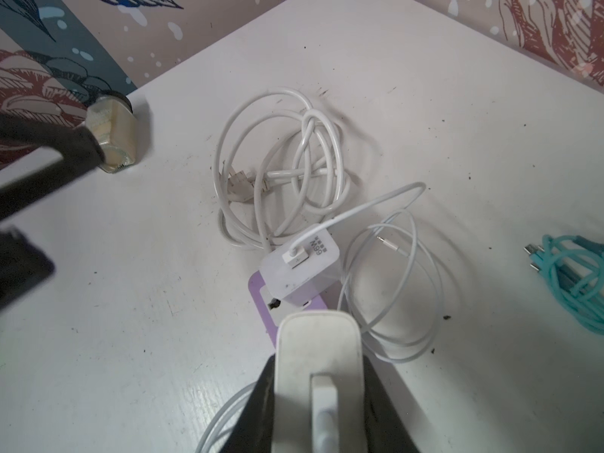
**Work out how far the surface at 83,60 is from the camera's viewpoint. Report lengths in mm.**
429 millimeters

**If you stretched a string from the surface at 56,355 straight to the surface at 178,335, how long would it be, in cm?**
12.9 centimeters

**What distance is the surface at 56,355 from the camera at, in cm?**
26.8 centimeters

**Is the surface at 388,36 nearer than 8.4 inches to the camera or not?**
No

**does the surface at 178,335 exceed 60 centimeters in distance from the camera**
No

